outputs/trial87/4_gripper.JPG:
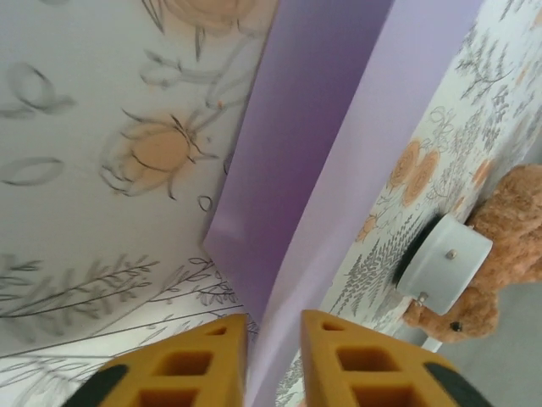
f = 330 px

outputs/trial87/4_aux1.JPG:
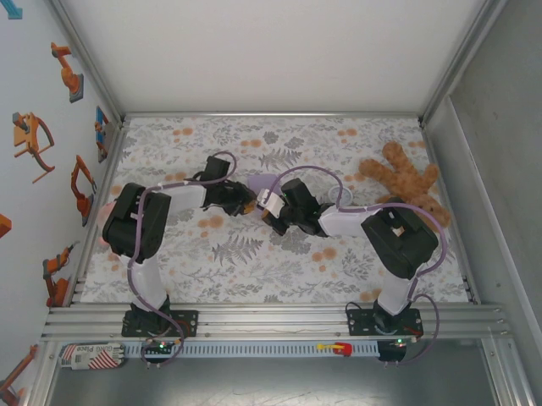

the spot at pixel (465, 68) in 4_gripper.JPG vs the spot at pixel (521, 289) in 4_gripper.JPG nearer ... the spot at pixel (465, 68) in 4_gripper.JPG
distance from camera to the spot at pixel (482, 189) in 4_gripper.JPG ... 0.41 m
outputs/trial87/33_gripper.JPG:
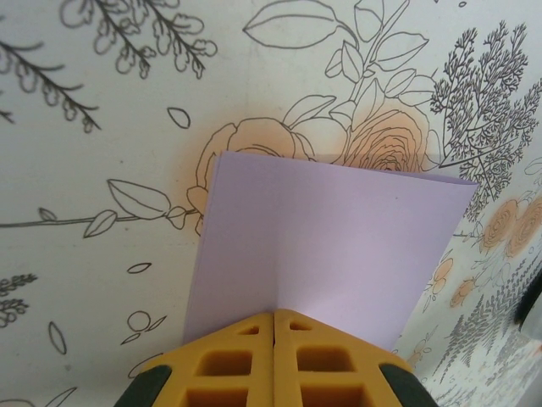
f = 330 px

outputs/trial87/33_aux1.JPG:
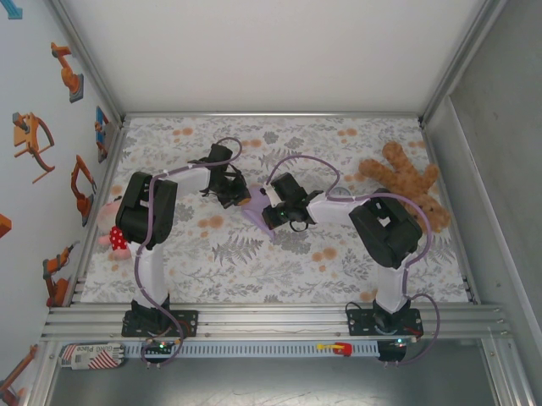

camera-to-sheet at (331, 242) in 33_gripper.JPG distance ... 0.09 m
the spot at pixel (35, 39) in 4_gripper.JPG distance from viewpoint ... 0.05 m
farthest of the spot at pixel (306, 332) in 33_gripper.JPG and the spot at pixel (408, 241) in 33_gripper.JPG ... the spot at pixel (408, 241) in 33_gripper.JPG
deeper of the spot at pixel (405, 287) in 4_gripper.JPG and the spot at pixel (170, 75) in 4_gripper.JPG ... the spot at pixel (405, 287) in 4_gripper.JPG
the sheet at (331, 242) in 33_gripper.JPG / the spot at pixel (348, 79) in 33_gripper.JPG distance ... 0.04 m
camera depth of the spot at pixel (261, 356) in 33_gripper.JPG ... 0.07 m
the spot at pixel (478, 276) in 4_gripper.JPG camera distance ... 0.45 m
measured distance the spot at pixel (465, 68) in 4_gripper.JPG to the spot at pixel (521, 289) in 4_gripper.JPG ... 0.61 m
